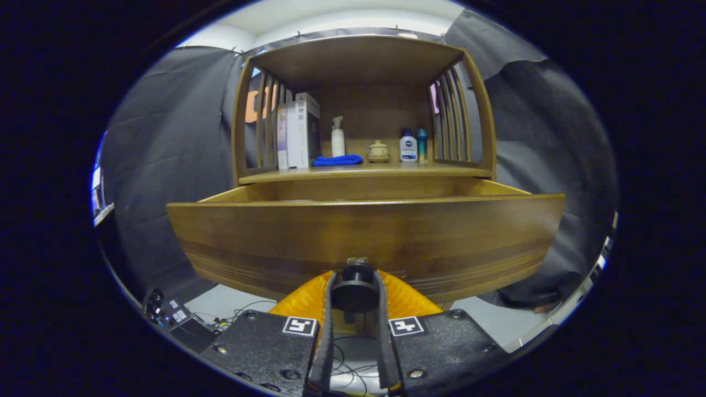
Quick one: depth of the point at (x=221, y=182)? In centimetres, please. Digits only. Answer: 96.2
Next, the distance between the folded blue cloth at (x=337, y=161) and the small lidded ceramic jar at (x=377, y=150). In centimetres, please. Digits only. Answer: 14.2
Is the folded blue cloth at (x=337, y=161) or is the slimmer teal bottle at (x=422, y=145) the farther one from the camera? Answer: slimmer teal bottle
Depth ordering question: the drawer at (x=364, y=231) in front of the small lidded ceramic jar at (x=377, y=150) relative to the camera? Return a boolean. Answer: True
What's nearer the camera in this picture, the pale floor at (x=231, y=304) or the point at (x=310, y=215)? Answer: point at (x=310, y=215)
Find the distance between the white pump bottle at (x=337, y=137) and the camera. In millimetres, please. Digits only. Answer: 566
